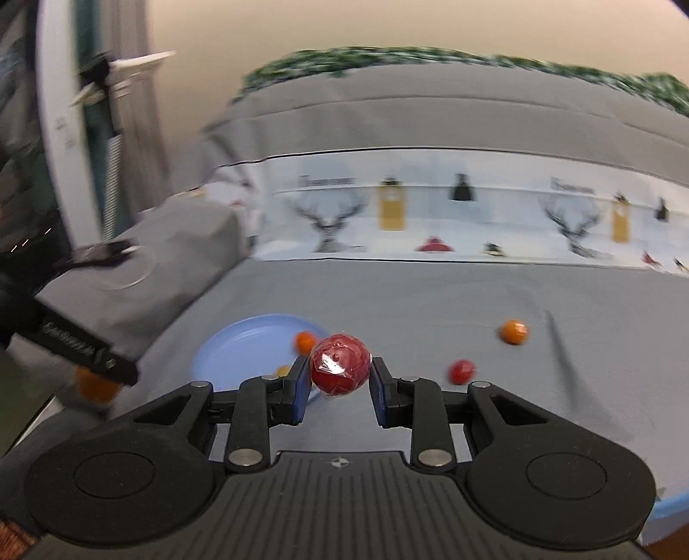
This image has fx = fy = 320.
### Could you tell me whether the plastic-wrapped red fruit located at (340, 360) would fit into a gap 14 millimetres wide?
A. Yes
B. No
B

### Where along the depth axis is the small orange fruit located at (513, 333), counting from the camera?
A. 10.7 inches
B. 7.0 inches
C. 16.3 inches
C

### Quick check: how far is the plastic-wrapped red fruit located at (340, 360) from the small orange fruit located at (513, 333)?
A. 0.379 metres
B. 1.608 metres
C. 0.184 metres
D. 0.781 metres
A

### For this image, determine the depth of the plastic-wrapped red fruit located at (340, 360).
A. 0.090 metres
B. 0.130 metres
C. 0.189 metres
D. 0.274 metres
B

